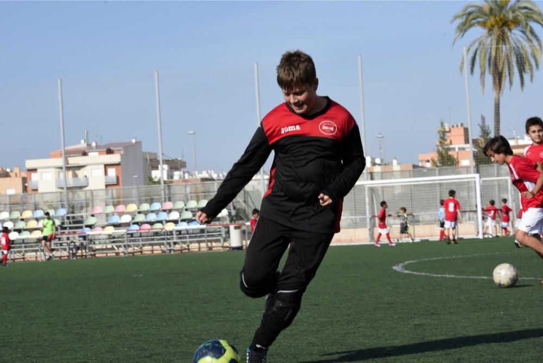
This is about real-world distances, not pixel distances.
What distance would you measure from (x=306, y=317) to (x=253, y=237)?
2746mm

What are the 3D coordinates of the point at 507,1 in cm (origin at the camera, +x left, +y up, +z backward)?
(-1061, 805, -3600)

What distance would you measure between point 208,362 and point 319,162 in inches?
56.5

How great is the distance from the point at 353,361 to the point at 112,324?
3444mm

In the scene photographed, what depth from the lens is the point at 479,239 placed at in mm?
27000

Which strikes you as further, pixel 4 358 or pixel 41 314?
pixel 41 314

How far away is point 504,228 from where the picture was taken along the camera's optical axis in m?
29.6

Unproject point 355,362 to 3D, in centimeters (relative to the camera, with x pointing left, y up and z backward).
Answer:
(-56, -120, -532)

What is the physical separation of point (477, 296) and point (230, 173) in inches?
178

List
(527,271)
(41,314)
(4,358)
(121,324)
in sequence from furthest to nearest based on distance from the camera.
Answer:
(527,271), (41,314), (121,324), (4,358)

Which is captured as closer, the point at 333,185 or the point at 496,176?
the point at 333,185

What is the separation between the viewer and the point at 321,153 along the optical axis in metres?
5.16

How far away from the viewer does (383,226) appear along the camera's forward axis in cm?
2670

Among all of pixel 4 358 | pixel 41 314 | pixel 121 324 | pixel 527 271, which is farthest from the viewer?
pixel 527 271

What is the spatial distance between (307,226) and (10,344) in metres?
3.33

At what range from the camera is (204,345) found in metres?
5.09

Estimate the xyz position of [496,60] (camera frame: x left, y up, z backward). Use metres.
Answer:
(-9.58, 5.17, -34.16)

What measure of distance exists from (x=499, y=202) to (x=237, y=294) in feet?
72.6

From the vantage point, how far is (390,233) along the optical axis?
31.2 metres

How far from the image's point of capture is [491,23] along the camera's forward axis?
35.9 m

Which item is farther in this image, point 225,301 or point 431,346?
point 225,301

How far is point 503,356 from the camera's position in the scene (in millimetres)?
5207

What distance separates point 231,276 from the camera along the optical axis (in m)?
14.6
